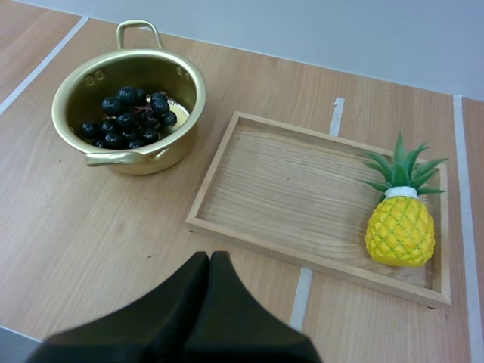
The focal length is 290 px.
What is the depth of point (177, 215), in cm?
32.9
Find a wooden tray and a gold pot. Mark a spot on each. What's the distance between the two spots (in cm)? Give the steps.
Wooden tray: pixel (283, 194), depth ~ 33.4 cm
Gold pot: pixel (153, 69), depth ~ 37.4 cm
Gap in the image plane ~ 22.5 cm
Depth gap = 37.4 - 33.4 = 4.0 cm
Distance = sqrt(gap in the image plane**2 + depth gap**2) = sqrt(22.5**2 + 4.0**2) = 22.9 cm
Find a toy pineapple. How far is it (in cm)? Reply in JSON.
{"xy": [401, 237], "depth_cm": 25.3}
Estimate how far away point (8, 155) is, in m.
0.366
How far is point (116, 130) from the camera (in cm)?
32.7
